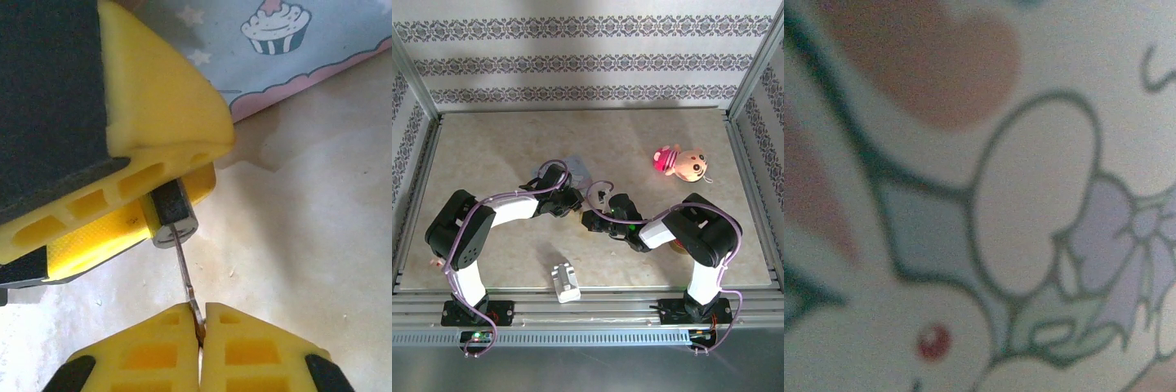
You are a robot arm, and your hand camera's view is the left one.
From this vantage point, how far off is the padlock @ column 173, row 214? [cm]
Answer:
8.6
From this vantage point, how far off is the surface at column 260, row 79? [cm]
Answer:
10.0
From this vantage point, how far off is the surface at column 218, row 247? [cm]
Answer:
12.5
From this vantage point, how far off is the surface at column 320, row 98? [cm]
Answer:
10.4
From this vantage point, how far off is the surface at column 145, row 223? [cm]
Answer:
9.6
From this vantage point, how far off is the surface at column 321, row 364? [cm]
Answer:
6.0
